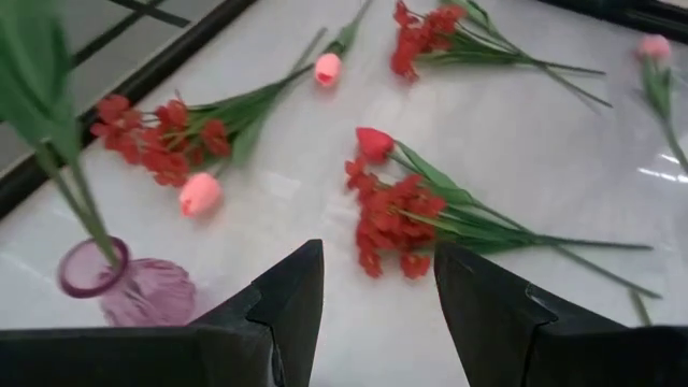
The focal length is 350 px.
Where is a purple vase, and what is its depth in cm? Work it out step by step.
Position in the image: (144, 289)
Edges: (63, 259), (190, 315)
Span in pixels = sqrt((190 - 63)^2 + (315 - 259)^2) = 139 px
Actual span: about 9.5 cm
Depth = focal length * actual span / span in pixels = 350 * 9.5 / 139 = 23.9 cm
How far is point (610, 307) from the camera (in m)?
0.314
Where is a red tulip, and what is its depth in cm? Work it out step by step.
Position in the image: (376, 141)
Edges: (358, 145), (393, 145)
Span in pixels = 393 - 358 = 35 px
Actual span: about 3.7 cm
Depth = focal length * actual span / span in pixels = 350 * 3.7 / 35 = 37.0 cm
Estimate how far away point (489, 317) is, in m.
0.073
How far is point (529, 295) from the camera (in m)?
0.069
